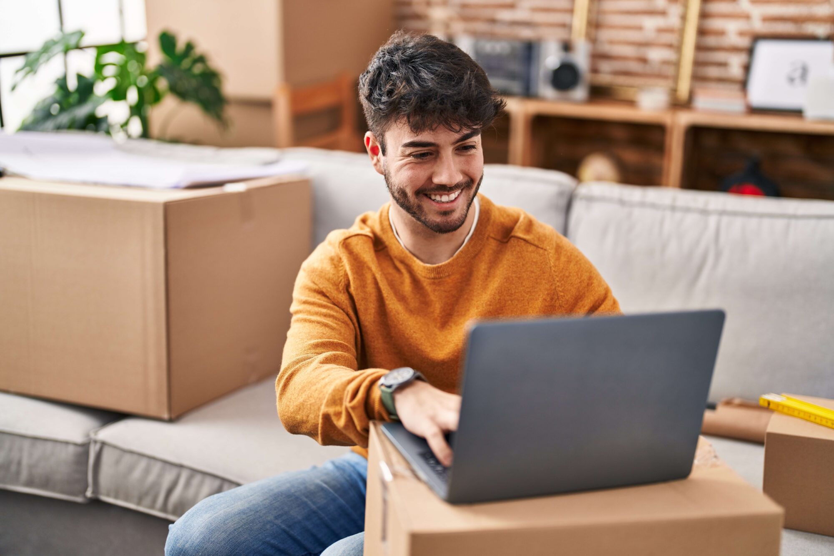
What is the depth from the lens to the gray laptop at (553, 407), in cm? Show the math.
Edge pixels: (381, 426), (704, 409)
Actual size parallel to the image plane: about 28.8 cm
Apparent size = sqrt((704 - 381)^2 + (426 - 409)^2) = 323 px
Focal length: about 750 px
Depth = focal length * actual size / apparent size = 750 * 28.8 / 323 = 66.9 cm
